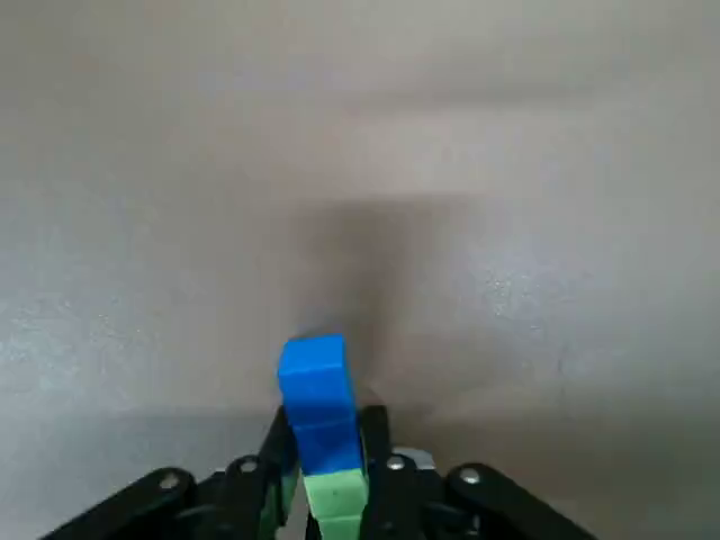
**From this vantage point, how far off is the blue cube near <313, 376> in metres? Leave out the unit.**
0.121

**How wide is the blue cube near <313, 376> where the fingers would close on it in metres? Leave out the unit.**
0.019

